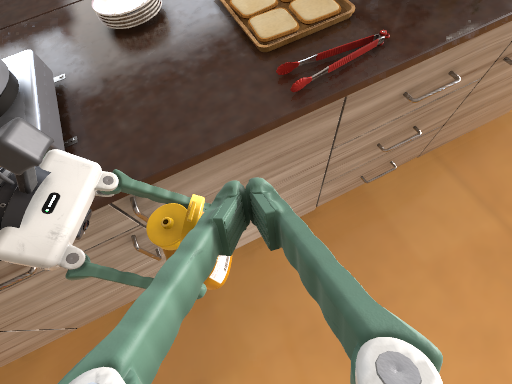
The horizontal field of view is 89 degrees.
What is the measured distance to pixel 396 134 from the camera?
3.174 ft

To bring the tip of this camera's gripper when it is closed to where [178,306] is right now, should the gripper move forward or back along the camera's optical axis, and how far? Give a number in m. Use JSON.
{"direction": "back", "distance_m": 0.072}

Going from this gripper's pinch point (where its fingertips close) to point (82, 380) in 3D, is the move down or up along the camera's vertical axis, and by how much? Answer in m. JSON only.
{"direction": "down", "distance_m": 0.044}

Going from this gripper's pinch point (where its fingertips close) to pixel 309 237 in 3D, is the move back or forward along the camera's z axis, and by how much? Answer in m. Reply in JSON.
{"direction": "back", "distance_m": 0.062}

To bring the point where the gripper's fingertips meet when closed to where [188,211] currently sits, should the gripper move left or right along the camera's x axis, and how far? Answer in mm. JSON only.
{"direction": "left", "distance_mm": 41}

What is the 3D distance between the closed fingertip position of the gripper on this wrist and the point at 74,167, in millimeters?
170

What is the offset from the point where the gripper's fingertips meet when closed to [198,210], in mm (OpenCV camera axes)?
(-34, 7, 4)

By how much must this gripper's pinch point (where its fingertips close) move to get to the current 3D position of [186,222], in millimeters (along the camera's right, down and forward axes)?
(-42, 15, 0)

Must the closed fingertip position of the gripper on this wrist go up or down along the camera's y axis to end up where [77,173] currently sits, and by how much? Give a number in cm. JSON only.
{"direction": "up", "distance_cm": 2.2}

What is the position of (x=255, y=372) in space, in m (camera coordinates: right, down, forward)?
(-0.002, 0.760, 1.098)

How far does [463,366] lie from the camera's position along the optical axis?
1.036 meters

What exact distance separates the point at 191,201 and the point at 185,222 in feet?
0.051

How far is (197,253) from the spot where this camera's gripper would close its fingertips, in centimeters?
6.5

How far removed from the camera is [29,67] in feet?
1.921

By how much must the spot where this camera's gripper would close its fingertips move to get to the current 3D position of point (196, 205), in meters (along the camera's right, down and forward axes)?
(-0.036, 0.004, 0.006)

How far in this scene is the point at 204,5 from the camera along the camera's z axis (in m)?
0.775

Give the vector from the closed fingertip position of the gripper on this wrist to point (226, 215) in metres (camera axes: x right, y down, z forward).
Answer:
(-0.010, 0.007, -0.037)

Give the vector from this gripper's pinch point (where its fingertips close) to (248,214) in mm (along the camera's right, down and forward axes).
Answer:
(0, 9, -7)
